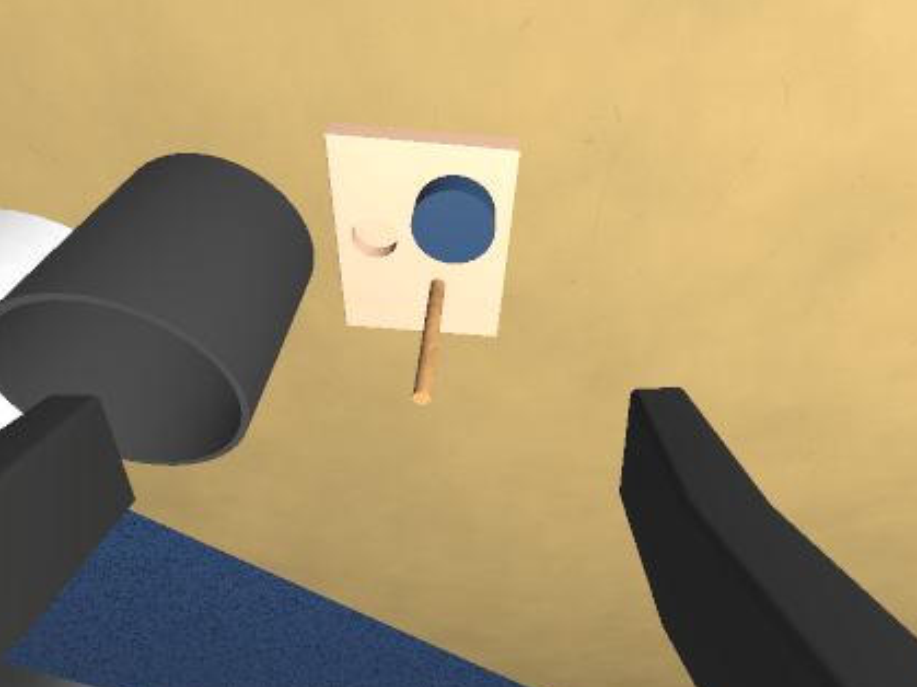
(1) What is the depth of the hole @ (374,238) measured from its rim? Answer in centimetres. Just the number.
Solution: 0.6
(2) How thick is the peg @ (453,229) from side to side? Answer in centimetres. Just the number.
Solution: 2.6
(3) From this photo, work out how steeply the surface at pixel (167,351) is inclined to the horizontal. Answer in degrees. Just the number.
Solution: 90
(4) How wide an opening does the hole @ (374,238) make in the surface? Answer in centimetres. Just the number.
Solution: 1.6
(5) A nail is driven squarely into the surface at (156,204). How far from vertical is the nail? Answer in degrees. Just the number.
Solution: 90
